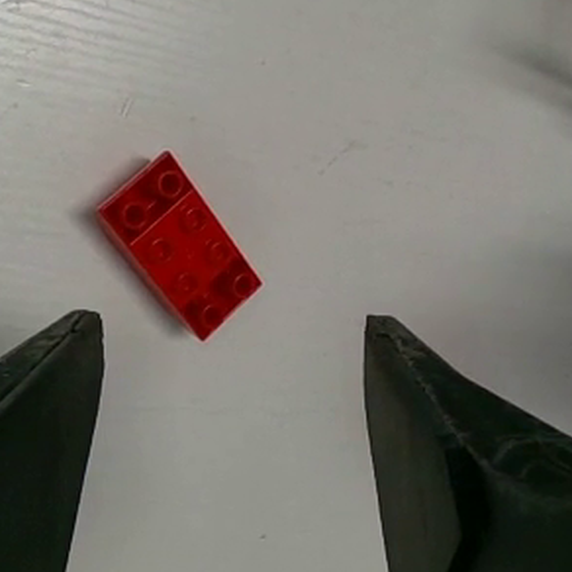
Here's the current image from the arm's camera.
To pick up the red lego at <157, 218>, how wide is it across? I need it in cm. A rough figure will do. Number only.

3

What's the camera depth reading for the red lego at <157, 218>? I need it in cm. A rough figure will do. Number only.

26

